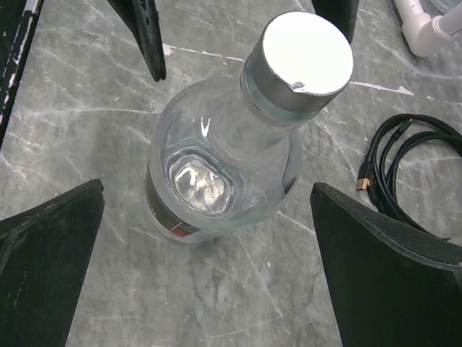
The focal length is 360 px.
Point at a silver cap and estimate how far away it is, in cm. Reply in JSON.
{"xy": [300, 58], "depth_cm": 11.4}
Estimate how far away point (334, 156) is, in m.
0.38
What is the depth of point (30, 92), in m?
0.33
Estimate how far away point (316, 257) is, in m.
0.34
